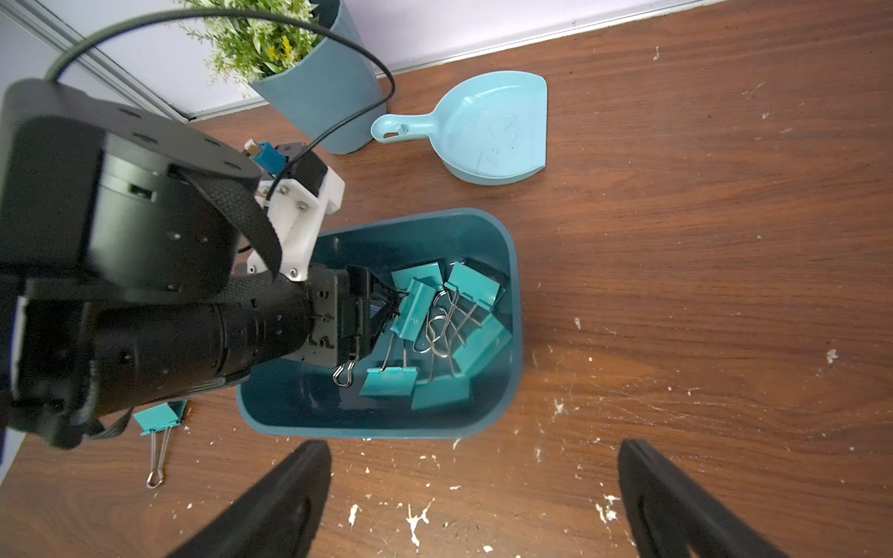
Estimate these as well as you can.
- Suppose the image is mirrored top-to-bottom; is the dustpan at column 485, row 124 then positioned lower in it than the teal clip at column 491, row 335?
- Yes.
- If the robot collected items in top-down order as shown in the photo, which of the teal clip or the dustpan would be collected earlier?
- The dustpan.
